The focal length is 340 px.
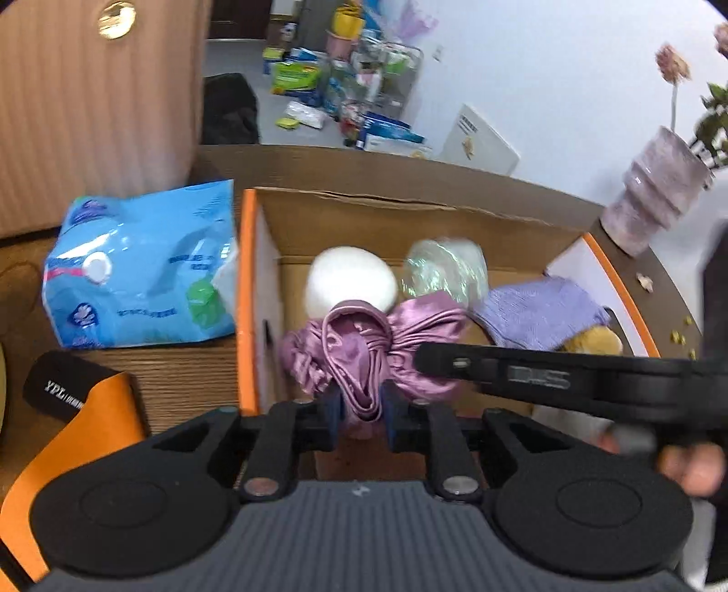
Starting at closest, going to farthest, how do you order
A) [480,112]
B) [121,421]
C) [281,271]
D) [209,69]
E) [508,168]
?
[121,421], [281,271], [508,168], [480,112], [209,69]

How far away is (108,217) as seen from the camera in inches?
6.12

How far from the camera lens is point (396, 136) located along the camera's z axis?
4.817 ft

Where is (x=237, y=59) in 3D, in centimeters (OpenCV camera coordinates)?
(-121.6, -235.2, 248.7)

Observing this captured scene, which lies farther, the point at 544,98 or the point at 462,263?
the point at 544,98

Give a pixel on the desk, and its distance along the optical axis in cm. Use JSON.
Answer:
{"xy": [181, 382], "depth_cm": 18.2}

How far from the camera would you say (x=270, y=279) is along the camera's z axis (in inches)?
8.02

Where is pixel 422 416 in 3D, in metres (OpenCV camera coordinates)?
(0.018, 0.034, 0.099)

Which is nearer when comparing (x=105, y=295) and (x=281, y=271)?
(x=105, y=295)

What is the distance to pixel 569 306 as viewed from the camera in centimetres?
25.1

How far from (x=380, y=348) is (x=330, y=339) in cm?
2.4

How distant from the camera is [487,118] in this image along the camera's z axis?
1.087m

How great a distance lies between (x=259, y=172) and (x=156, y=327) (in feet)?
0.666

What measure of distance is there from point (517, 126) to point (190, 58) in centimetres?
110.4

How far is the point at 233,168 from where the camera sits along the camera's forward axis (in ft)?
1.018

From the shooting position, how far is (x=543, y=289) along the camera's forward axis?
0.843ft

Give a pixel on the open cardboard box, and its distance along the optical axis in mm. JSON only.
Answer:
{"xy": [248, 291], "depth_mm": 151}

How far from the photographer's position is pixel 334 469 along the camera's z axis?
17.7 cm

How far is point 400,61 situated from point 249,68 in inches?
69.86
